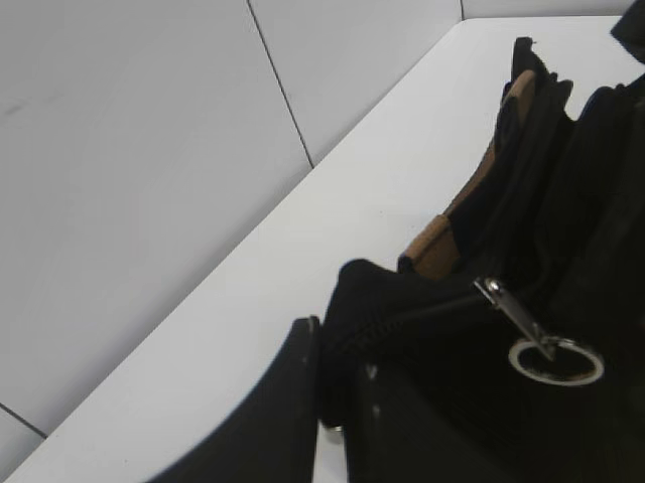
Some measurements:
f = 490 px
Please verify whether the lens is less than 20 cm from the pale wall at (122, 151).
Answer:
No.
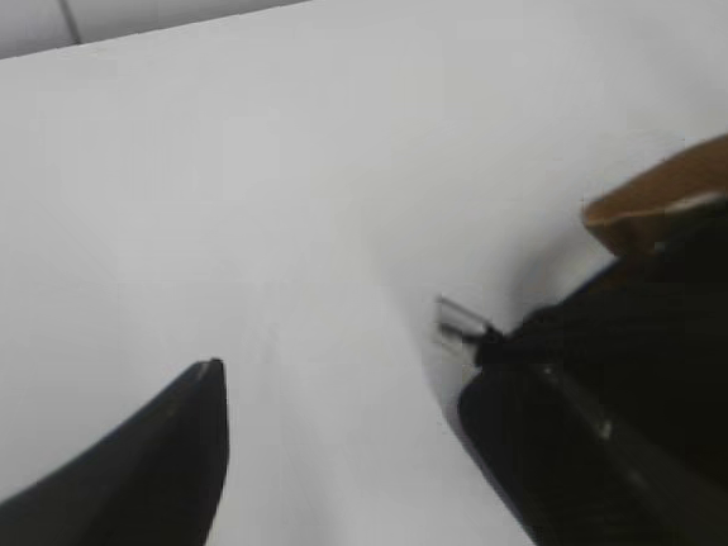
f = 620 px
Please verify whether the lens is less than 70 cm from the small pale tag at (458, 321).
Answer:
Yes.
